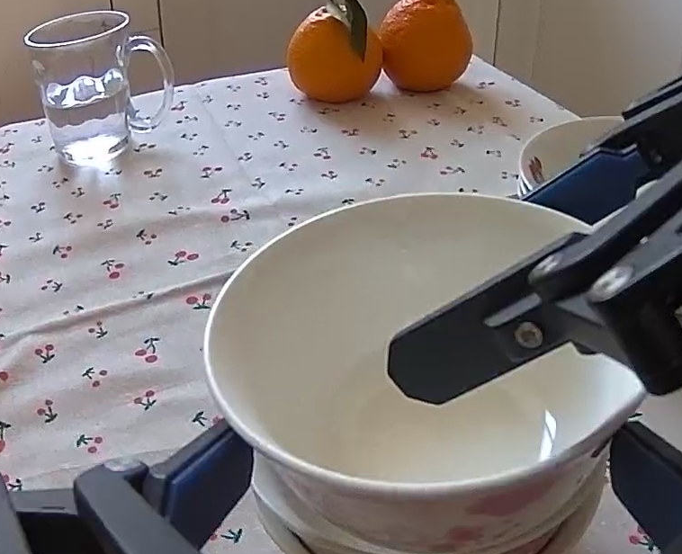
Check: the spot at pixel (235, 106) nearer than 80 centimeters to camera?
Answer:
Yes.
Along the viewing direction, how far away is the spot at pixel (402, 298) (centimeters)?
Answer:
20.0 centimeters.
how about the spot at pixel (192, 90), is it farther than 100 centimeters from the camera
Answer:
No.
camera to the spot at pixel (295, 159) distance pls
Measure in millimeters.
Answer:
465 millimeters.
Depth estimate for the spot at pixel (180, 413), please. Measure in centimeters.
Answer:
28.4 centimeters.
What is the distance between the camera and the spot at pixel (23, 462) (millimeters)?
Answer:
261 millimeters.
